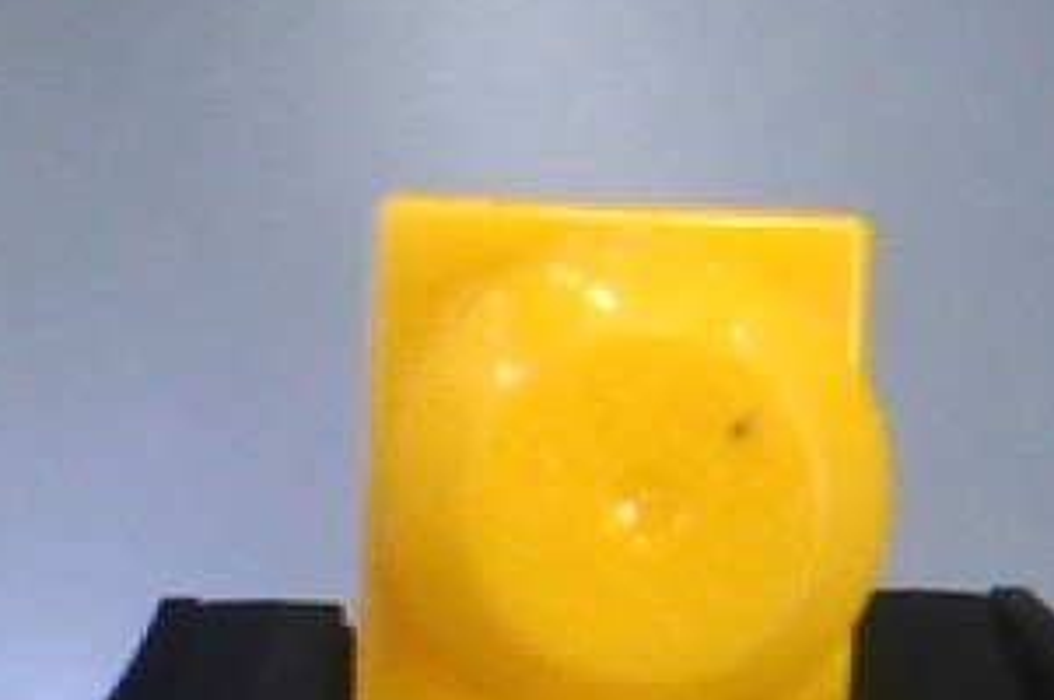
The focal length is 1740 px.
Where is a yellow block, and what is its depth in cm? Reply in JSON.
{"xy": [632, 474], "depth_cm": 9.8}
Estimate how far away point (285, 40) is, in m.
1.162
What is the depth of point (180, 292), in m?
1.098
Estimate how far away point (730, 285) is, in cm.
10.9
